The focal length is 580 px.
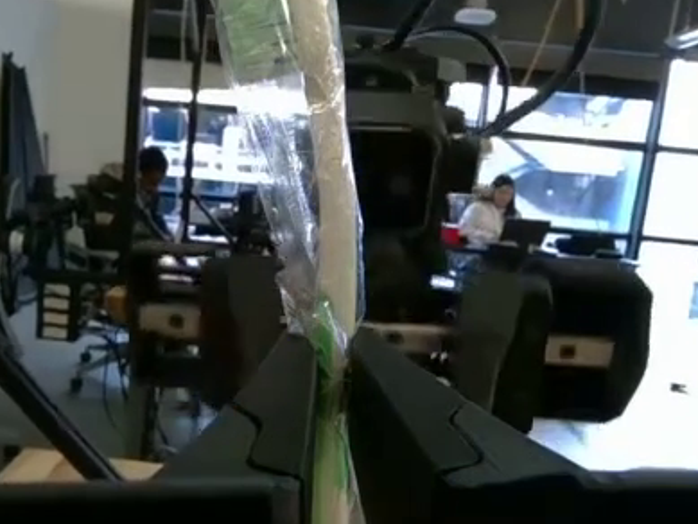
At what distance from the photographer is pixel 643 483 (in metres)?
0.04

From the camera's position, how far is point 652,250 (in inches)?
171.75

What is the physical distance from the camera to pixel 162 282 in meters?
0.20

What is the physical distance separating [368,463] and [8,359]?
1.676ft

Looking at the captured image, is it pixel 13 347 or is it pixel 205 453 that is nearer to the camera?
pixel 205 453

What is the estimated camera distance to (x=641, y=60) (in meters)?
4.17

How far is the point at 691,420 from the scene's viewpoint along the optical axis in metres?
3.21

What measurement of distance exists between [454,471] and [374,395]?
0.076 feet

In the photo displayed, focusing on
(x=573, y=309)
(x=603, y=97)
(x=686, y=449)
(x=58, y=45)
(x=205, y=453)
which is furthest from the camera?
(x=603, y=97)

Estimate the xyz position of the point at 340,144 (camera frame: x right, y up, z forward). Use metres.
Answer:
(-0.002, 0.022, 0.110)

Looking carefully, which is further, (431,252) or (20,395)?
(20,395)

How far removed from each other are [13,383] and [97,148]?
316.5 cm

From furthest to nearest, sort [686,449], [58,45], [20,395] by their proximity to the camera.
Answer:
[58,45]
[686,449]
[20,395]

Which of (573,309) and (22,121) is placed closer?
(573,309)

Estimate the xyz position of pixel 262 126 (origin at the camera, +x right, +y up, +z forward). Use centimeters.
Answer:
(-1.7, 2.6, 11.0)

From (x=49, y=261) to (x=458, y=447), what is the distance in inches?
70.41

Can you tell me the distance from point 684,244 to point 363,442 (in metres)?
4.83

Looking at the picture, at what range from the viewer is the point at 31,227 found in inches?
65.25

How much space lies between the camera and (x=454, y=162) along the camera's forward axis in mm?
211

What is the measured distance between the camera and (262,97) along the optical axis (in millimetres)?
109

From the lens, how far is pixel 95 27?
3.22m

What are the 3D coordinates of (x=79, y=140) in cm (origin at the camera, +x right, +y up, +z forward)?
(-160.4, 72.2, 331.5)

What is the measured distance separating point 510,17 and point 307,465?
4.30 metres
